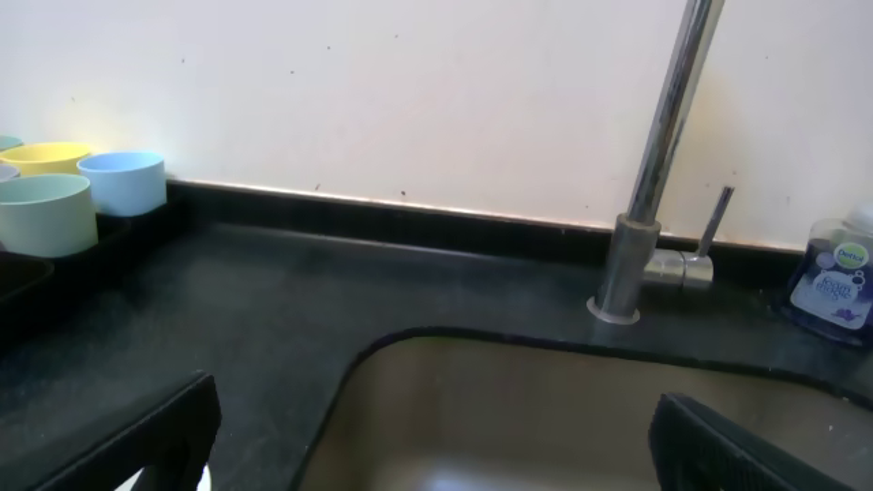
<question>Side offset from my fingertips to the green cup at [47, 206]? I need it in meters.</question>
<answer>Left: 0.323 m</answer>
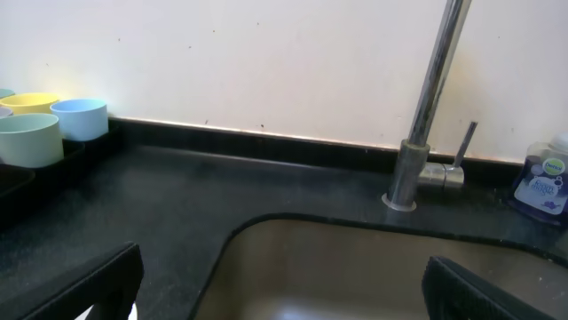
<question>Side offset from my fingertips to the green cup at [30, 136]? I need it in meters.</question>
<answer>Left: 0.324 m</answer>
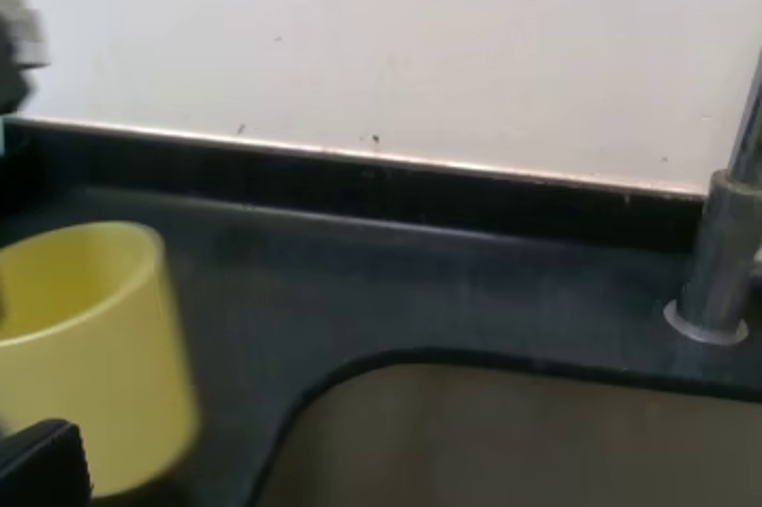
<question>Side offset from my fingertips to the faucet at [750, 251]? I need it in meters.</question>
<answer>Right: 0.172 m</answer>
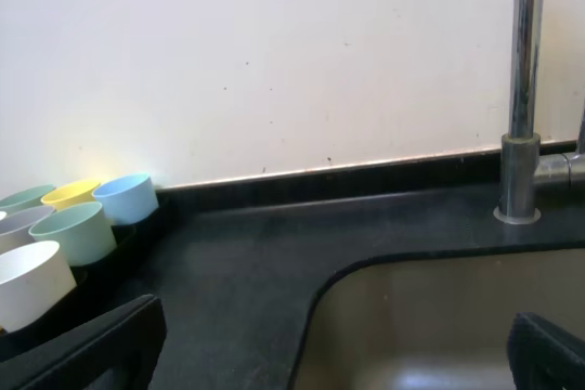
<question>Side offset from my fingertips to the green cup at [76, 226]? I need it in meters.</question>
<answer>Left: 0.298 m</answer>
